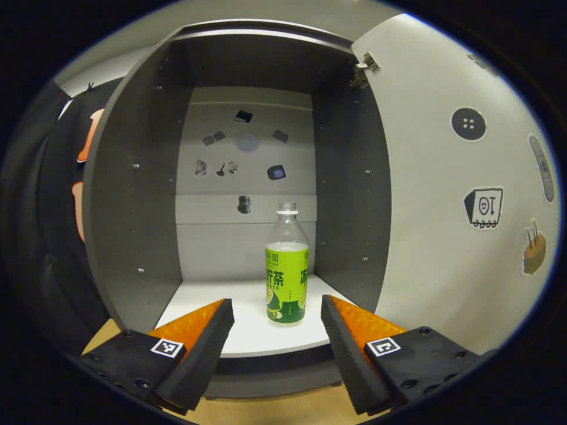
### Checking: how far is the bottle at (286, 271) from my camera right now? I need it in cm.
Approximately 24.1 cm.

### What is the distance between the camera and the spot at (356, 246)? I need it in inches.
Approximately 12.6 in.

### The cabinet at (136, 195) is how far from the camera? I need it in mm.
Approximately 213 mm.

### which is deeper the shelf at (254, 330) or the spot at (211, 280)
The spot at (211, 280).

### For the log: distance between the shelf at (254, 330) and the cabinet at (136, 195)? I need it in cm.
Approximately 28.4 cm.

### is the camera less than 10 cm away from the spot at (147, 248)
No.

